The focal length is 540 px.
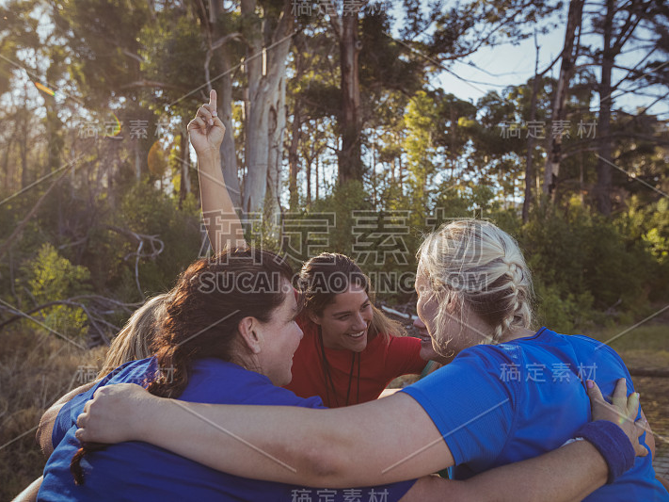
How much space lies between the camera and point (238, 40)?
1161 centimetres

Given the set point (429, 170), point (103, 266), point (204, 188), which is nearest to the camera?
point (204, 188)

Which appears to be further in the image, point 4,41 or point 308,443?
point 4,41

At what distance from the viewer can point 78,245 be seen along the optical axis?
35.0ft

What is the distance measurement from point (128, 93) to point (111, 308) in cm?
934

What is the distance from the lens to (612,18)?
13.4m

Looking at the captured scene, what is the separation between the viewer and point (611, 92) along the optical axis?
12.9 m

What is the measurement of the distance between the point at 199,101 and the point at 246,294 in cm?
1198

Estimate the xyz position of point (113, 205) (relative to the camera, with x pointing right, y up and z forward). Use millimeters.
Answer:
(-5118, 1046, 12644)

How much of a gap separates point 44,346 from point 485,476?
572 cm

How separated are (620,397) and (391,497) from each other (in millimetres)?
808

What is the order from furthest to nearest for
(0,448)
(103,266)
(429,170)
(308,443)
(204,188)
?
(103,266), (429,170), (0,448), (204,188), (308,443)

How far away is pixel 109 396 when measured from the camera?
1540mm

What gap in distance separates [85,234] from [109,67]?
6.61 meters

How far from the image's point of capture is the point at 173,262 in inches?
388

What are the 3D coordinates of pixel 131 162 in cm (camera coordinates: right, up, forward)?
(-717, 312, 1926)

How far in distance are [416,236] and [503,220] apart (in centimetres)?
141

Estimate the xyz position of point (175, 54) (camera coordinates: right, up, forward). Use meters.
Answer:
(-3.43, 4.25, 11.78)

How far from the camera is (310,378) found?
3.07 meters

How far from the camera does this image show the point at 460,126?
1802 centimetres

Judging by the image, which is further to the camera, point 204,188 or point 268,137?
point 268,137

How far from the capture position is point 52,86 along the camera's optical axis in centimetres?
1723

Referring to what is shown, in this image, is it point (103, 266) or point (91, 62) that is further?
point (91, 62)
